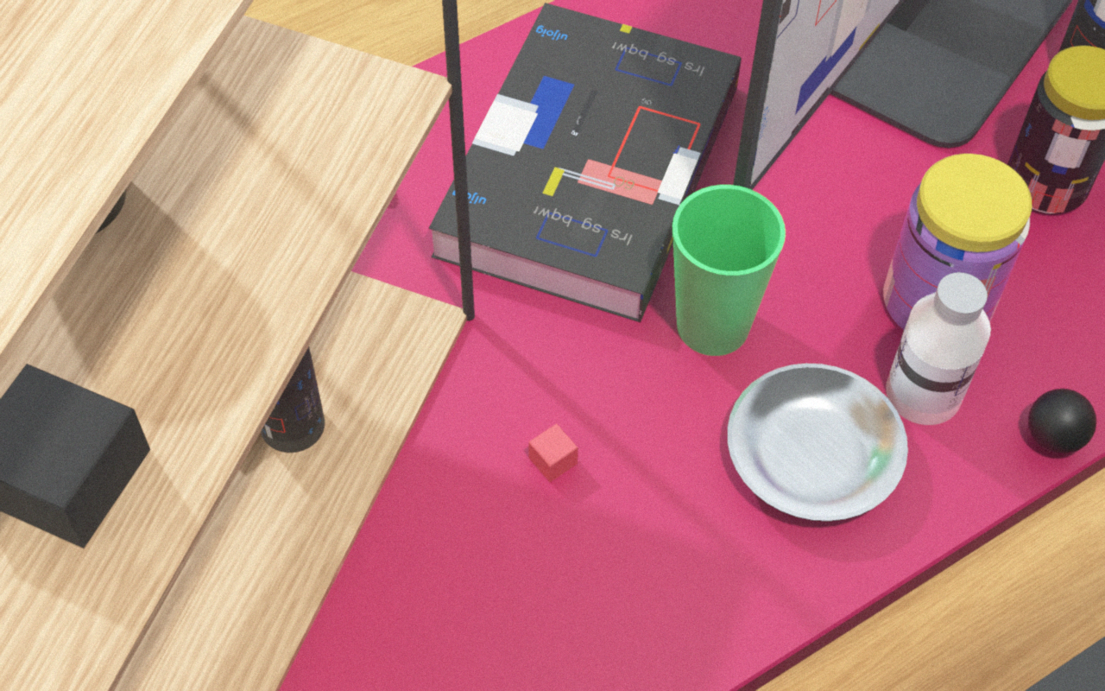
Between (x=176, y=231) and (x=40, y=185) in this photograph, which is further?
(x=176, y=231)

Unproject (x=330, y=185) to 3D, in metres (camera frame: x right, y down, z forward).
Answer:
(-0.121, -0.087, 0.886)

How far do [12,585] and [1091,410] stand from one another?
2.193ft

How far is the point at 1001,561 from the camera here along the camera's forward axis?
198.5cm

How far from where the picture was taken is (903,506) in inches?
41.50

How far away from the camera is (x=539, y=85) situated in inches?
47.21

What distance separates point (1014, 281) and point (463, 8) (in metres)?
1.476

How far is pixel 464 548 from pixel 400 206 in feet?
0.909

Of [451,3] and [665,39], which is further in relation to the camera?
[665,39]

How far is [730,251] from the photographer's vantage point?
43.26 inches

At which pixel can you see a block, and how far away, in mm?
(65, 454), 749 mm

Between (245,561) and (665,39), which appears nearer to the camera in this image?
(245,561)

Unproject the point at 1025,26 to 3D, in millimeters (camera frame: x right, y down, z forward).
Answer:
(367, -248, 1270)

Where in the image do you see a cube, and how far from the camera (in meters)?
(552, 453), 1.047 meters

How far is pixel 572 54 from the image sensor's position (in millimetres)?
1216

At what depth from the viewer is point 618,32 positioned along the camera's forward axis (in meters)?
1.229

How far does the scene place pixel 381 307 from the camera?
112.6cm

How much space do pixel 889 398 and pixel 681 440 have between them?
0.144m

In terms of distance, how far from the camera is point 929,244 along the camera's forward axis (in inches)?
41.00
